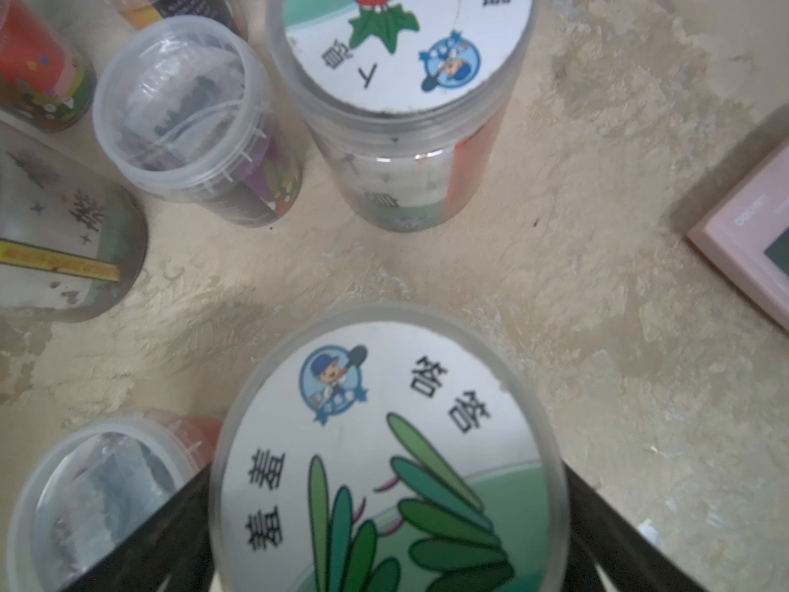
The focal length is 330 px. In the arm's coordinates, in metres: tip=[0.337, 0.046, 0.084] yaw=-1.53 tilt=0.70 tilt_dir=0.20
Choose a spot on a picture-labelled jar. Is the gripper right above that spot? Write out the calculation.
Picture-labelled jar: pixel (32, 233)
Spot straight below the gripper: (389, 483)
Gap right in the image ≈ -0.152 m
Gap up in the image ≈ 0.080 m
Image right, in the arm's axes = (cos(yaw), sin(yaw)) = (cos(-1.53), sin(-1.53)) = (0.041, -0.999)
Image up, in the arm's axes = (-sin(yaw), cos(yaw)) = (0.999, 0.041)
Move = gap right × image right + gap up × image up = -0.152 × (0.041, -0.999) + 0.080 × (0.999, 0.041) = (0.074, 0.155) m
New position = tip + move = (0.337, 0.046) + (0.074, 0.155) = (0.411, 0.201) m
Distance to move = √(0.074² + 0.155²) = 0.172 m
Lined up (within 0.02 m)? 0.172 ≥ 0.02, so no
